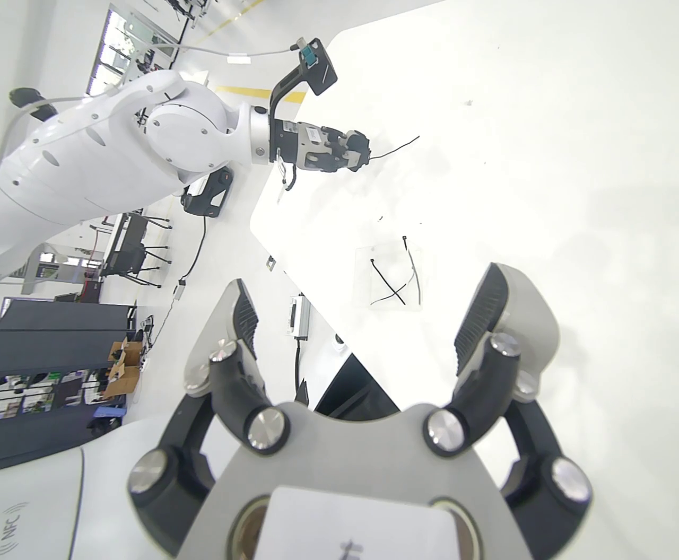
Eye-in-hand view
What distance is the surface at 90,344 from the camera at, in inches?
about 140.5 inches
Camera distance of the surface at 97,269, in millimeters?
about 4004 millimeters
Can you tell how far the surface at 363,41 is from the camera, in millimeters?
about 545 millimeters
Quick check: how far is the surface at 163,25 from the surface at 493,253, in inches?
about 296.3 inches
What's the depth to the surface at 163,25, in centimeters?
about 462.8 centimeters
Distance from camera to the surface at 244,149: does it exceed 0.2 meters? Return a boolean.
true
